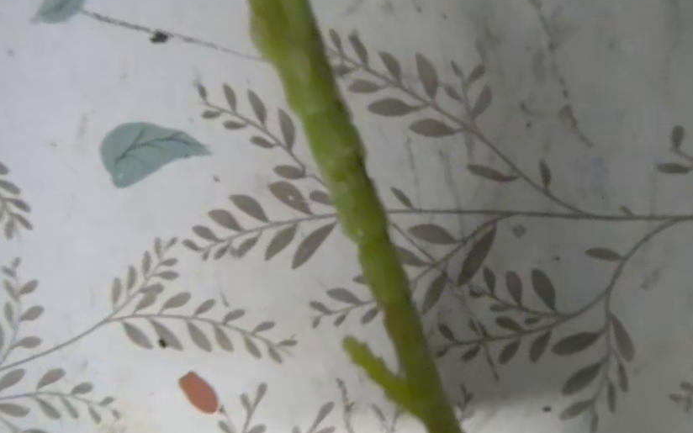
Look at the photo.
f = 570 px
Input: Tell me whether point (x=488, y=26) is closer to the camera than point (x=171, y=260).
Output: Yes.
Input: Tell me whether point (x=489, y=84) is closer to the camera than point (x=198, y=305).
Output: Yes.
Input: Q: distance between the stem at (x=350, y=186) and point (x=398, y=190)?
Output: 0.9 cm.
Input: what is distance of the stem at (x=350, y=186) to the camera
Output: 11.1 cm.
Input: What's the z-distance of point (x=581, y=242) from the camera?
Output: 9.7 cm.
Input: Let me know the depth of point (x=626, y=225).
Output: 9.4 cm.
Input: From the camera, how far is point (x=398, y=190)?
Output: 10.8 cm.
Input: Work out how far point (x=489, y=84) is from point (x=171, y=260).
Output: 7.3 cm.
